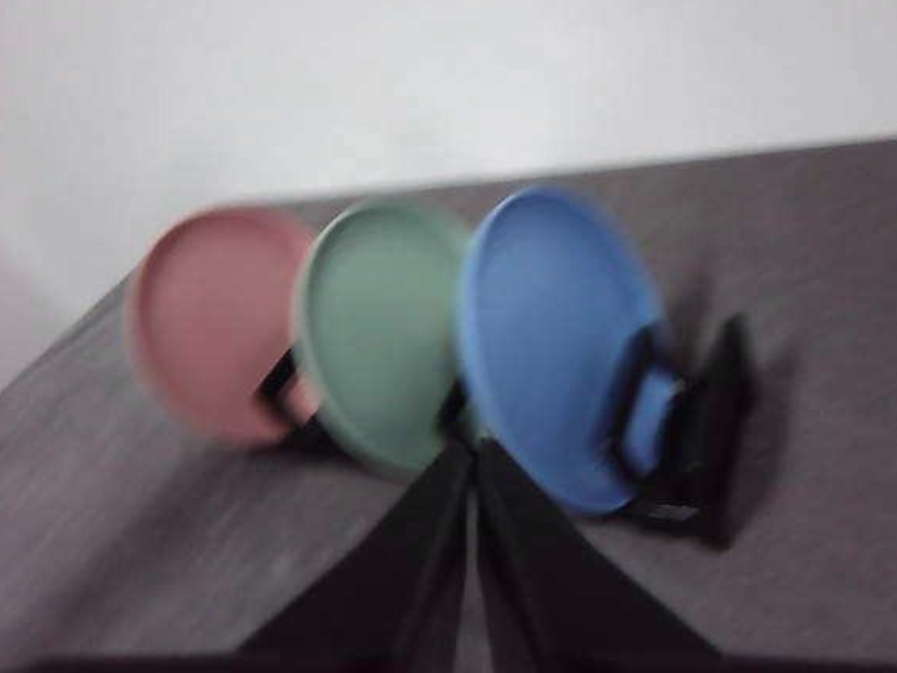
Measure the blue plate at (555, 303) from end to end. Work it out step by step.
Physical span ≈ 19.2 cm
Opposite edges: (538, 187), (589, 512)
Span in the image = √((589 - 538)² + (512 - 187)²) = 329 px
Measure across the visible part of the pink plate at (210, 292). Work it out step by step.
Physical span ≈ 18.1 cm
Opposite edges: (199, 432), (227, 209)
Span in the image = √((227 - 199)² + (432 - 209)²) = 225 px
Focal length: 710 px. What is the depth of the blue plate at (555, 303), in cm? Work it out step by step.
Distance = focal length × physical span / span in the image = 710 × 19.2 / 329 = 41.4 cm
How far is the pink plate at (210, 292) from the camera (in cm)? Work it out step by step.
Distance = focal length × physical span / span in the image = 710 × 18.1 / 225 = 57.1 cm
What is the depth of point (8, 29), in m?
1.034
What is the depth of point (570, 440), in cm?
43.5
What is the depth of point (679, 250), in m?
0.629
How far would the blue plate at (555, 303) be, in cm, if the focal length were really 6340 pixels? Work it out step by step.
Distance = focal length × physical span / span in the image = 6340 × 19.2 / 329 = 370.0 cm
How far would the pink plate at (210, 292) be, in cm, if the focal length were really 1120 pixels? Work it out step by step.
Distance = focal length × physical span / span in the image = 1120 × 18.1 / 225 = 90.1 cm
